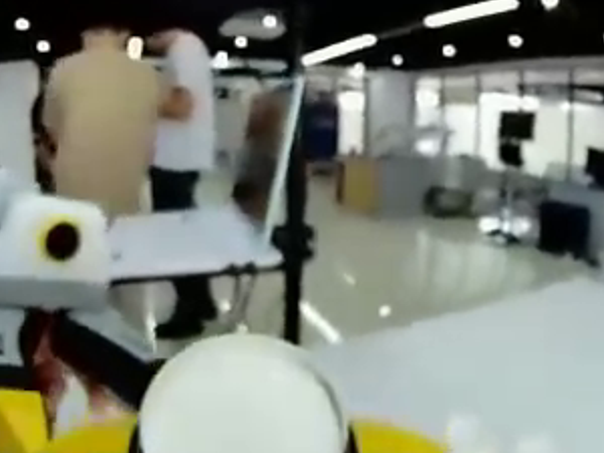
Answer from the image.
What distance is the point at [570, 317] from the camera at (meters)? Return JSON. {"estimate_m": 0.76}
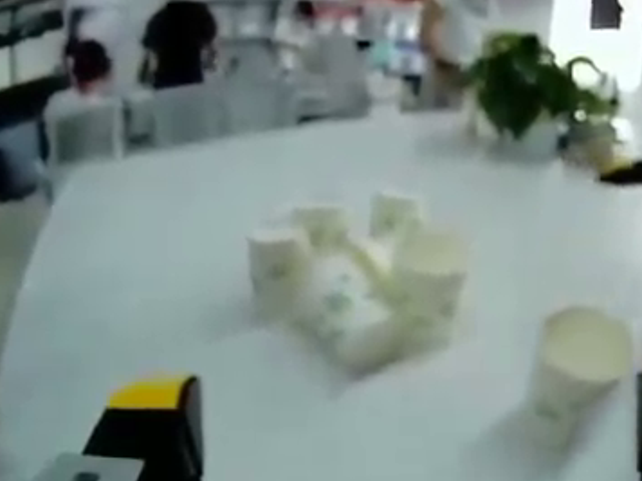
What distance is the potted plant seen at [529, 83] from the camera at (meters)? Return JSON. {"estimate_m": 0.70}
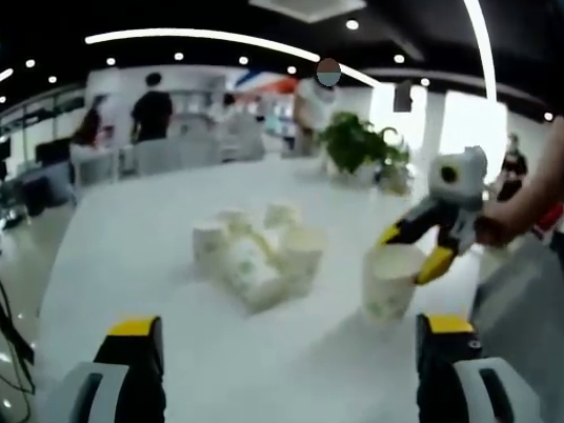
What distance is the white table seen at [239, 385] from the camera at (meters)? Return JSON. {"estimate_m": 0.17}
